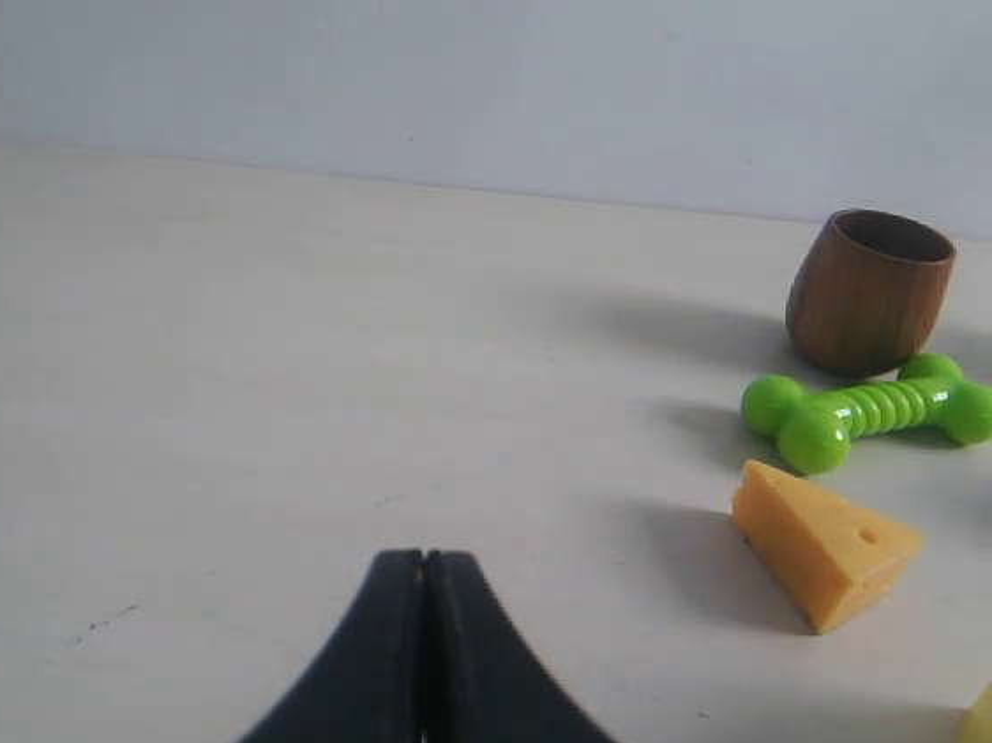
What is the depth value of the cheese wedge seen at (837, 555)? Approximately 0.265 m.
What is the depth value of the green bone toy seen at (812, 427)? Approximately 0.326 m.
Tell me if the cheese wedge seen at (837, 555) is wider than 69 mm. No.
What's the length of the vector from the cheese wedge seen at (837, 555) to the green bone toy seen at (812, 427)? Approximately 0.073 m.
